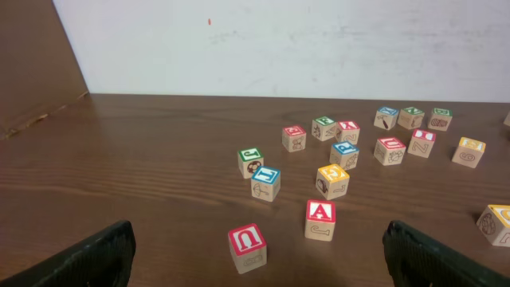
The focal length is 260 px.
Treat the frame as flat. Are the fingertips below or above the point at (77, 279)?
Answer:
Above.
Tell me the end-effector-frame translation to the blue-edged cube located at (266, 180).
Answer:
Right by 13 millimetres; down by 111 millimetres; forward by 199 millimetres.
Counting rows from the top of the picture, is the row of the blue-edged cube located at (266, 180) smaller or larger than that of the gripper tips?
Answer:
Smaller.
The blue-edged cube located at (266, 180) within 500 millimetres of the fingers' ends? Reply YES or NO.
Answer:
YES.
